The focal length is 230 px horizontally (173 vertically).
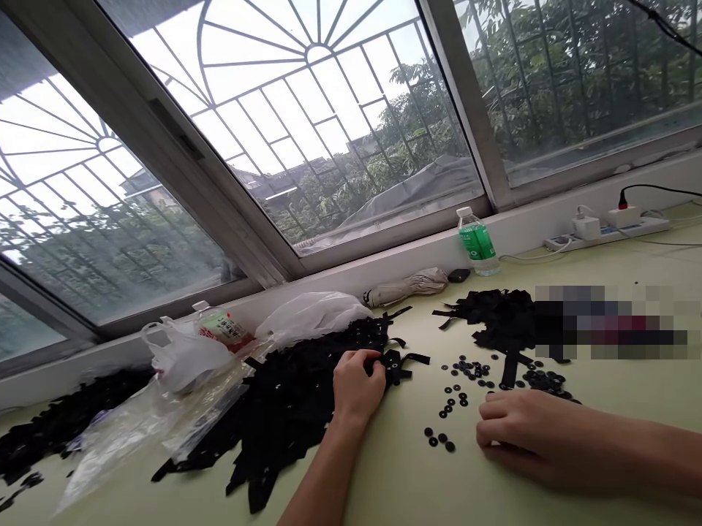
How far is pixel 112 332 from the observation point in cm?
96.9

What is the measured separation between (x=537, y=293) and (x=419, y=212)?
53.4 centimetres

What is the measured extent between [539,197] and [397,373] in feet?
2.387

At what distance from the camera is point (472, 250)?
0.532 meters

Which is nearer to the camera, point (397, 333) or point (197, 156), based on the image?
point (397, 333)

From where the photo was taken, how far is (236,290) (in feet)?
2.742

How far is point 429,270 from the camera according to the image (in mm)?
573

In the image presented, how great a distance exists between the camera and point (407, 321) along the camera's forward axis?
506 mm

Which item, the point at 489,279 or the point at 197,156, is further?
the point at 197,156

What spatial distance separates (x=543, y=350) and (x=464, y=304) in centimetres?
17.7

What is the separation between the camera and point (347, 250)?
0.756 meters

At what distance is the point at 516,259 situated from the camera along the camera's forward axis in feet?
1.837

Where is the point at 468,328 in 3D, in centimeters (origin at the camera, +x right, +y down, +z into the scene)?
(21.4, 15.9, 40.3)

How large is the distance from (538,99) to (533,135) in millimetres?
274

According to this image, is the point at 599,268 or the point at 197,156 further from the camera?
the point at 197,156

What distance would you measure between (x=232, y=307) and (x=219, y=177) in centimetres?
48.1

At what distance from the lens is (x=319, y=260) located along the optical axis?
0.792 meters

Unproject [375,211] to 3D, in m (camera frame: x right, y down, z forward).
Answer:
(0.098, -0.264, 0.901)

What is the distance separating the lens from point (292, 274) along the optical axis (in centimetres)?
79.8

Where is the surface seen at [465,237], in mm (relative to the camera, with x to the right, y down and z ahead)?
(272, -81, 523)

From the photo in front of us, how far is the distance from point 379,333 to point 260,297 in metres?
0.398
